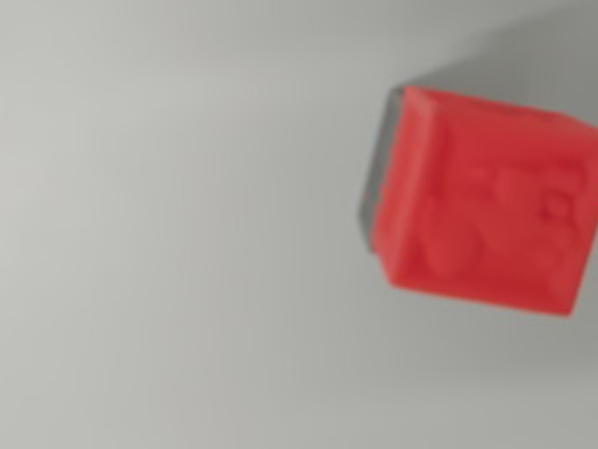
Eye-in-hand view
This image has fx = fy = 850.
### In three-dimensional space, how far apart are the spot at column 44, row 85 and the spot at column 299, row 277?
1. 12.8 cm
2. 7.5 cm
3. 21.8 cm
1. 12.8 cm

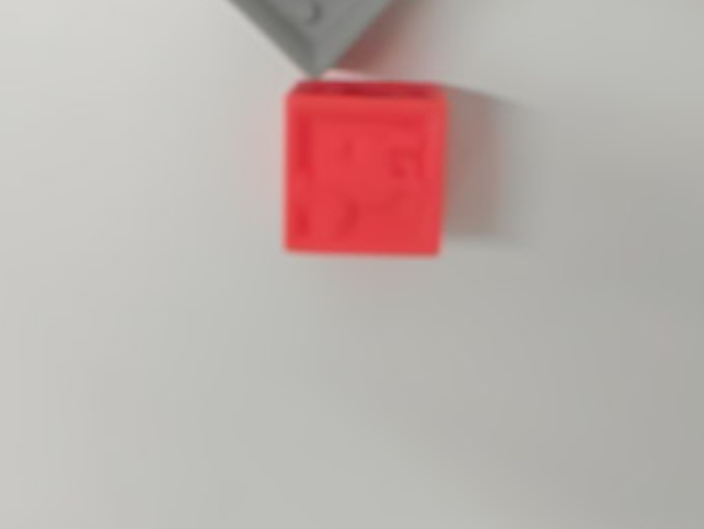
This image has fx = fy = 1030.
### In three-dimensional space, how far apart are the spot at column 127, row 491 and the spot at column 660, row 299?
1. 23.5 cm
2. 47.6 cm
1. 23.5 cm

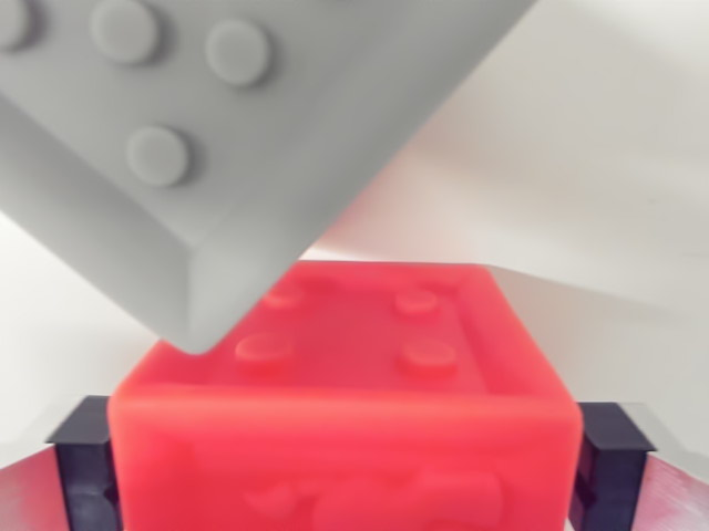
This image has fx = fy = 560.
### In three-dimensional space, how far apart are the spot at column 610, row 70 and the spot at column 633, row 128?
1.2 cm

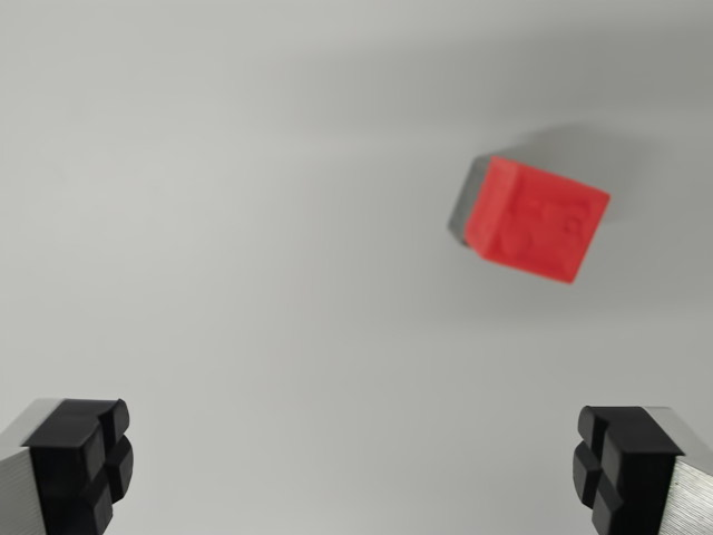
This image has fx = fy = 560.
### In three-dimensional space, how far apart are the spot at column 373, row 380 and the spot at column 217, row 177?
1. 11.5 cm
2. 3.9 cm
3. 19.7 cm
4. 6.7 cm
3. 19.7 cm

